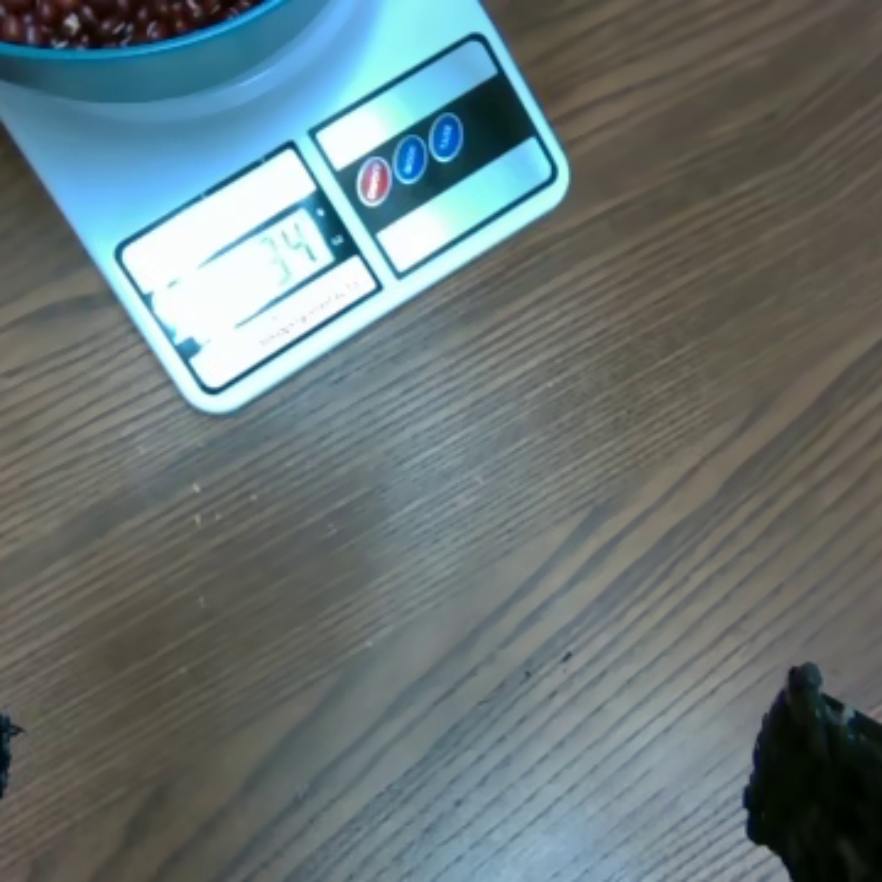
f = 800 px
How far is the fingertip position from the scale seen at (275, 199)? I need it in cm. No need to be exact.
Approximately 20 cm.
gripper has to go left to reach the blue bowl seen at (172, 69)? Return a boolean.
true
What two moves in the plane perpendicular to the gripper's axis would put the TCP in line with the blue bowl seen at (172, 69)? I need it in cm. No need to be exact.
The gripper should go 6 cm to the left and 7 cm up.
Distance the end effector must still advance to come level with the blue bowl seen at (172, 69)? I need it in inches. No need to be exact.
Around 6 in to go.
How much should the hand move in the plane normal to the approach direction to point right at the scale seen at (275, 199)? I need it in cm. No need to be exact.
The sideways and vertical offset from the gripper's axis to the scale seen at (275, 199) is 4 cm to the left and 3 cm up.
